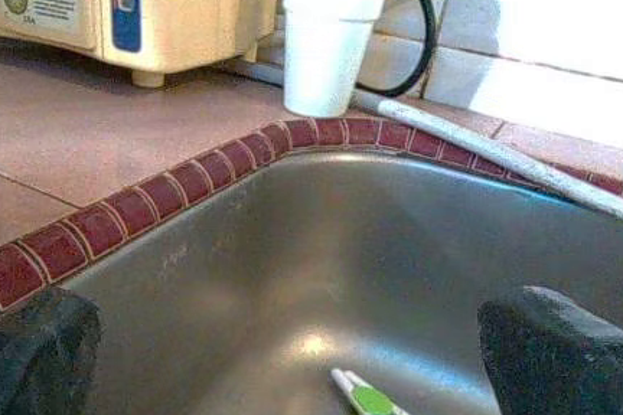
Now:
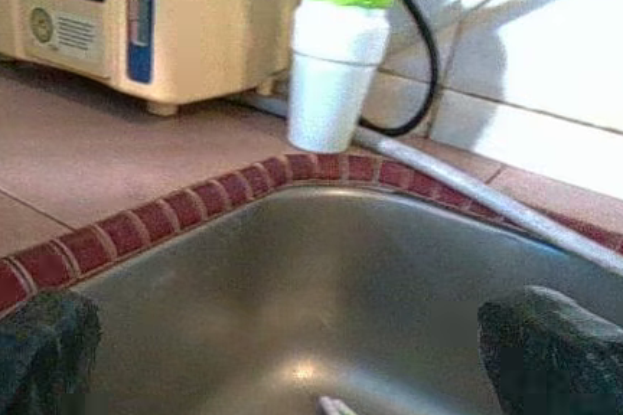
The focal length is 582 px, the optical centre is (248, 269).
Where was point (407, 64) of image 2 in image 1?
[399, 21]
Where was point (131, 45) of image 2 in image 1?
[116, 11]
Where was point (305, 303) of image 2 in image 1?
[311, 274]
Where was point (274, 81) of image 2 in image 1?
[259, 48]
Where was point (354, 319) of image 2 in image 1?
[361, 287]
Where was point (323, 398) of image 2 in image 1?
[334, 371]
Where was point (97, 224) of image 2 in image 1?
[104, 201]
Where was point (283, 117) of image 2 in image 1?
[274, 83]
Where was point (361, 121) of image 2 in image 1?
[357, 83]
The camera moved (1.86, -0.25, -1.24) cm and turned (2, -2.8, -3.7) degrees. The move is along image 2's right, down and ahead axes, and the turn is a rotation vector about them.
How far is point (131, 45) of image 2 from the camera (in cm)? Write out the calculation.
Match in image 1: (116, 11)
Lens distortion: small
Corrected for the turn = (116, 11) rotated by (-2, 2.8, 3.7) degrees = (163, 30)
Disparity in x = 163 − 131 = 32 px
Pixels from centre = 163 − 248 = -85 px
Depth = (focal length × move right − pixels from centre × move ahead) ÷ disparity = (582 × 1.86 − (-85) × (-1.24)) ÷ 32 = (1082.52 − 105.4) ÷ 32 = 977.12 ÷ 32 = 30.5 cm
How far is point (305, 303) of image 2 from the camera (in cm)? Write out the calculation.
Match in image 1: (311, 274)
Lens distortion: small
Corrected for the turn = (311, 274) rotated by (-2, 2.8, 3.7) degrees = (339, 299)
Disparity in x = 339 − 305 = 34 px
Pixels from centre = 339 − 248 = 91 px
Depth = (focal length × move right − pixels from centre × move ahead) ÷ disparity = (582 × 1.86 − 91 × (-1.24)) ÷ 34 = (1082.52 − (-112.84)) ÷ 34 = 1195.36 ÷ 34 = 35.2 cm
